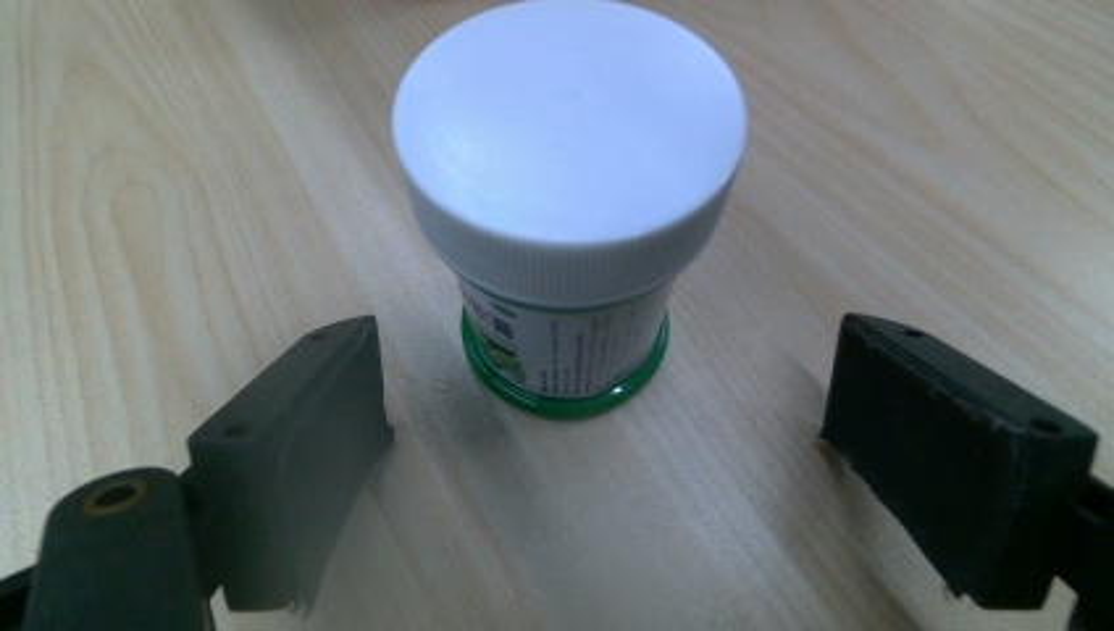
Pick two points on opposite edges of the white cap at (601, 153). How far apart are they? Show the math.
Real size ≈ 3.7 cm
Opposite edges: (400, 153), (742, 153)
Apparent size = 742 - 400 = 342 px
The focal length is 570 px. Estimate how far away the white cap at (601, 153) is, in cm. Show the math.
Depth = focal length * real size / apparent size = 570 * 3.7 / 342 = 6.2 cm
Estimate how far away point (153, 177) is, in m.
0.132
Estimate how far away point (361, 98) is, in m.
0.145
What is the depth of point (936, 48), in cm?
15.4
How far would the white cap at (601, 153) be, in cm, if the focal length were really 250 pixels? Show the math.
Depth = focal length * real size / apparent size = 250 * 3.7 / 342 = 2.7 cm
